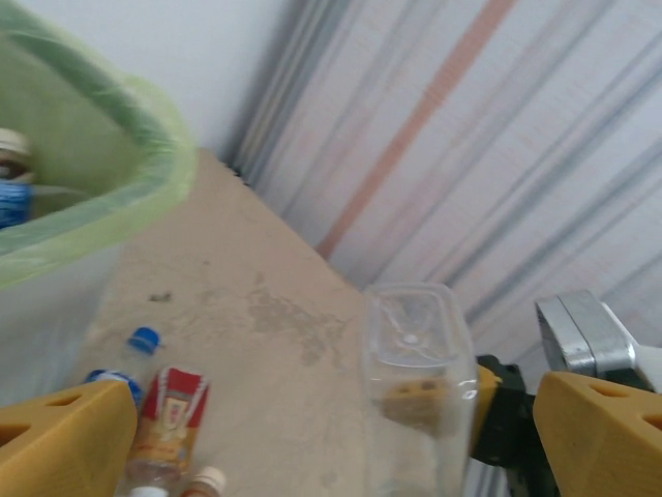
[request] From the camera's perspective on the wrist, up or down to point at the red-labelled bottle located at (177,415)?
[reply] down
[request] what sideways move puts the gripper in line with the blue-capped bottle located at (140,343)?
[reply] left 20.6 cm
[request] How much more forward travel do the fingers need to be level with the blue-capped bottle located at (140,343)?
[reply] around 27.4 cm
[request] If the hand keeps moving straight where it points, how far until the fingertips are level with the red-labelled bottle located at (177,415)?
[reply] around 20.1 cm
[request] does the tool need to go right to center on the red-labelled bottle located at (177,415)
Write 1 for yes and 0 for no.
[reply] 0
